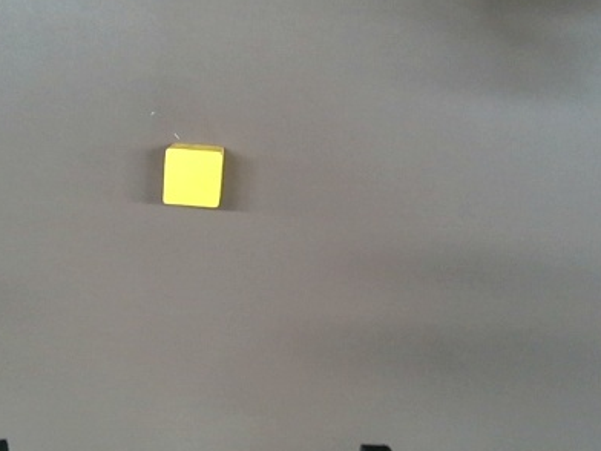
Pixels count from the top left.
Could you tell me whether the yellow block at [192, 177] would fit into a gap 1 inch wide? No
Say the depth of the yellow block at [192, 177]. Tell me briefly. The camera sees the yellow block at [192, 177] at a depth of 20.4 inches.
